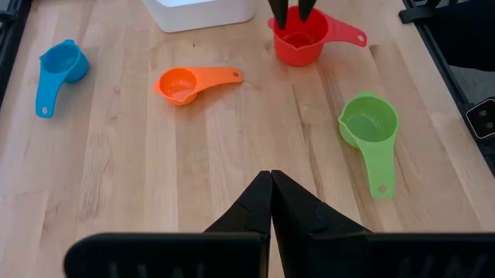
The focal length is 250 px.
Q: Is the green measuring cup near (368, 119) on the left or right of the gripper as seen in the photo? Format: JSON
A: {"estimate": "right"}
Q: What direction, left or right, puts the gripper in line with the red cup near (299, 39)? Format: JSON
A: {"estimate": "right"}
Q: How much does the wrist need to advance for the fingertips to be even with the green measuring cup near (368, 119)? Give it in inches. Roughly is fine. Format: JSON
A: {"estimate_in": 10}
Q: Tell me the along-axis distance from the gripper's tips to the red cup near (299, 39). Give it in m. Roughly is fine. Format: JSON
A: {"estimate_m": 0.34}
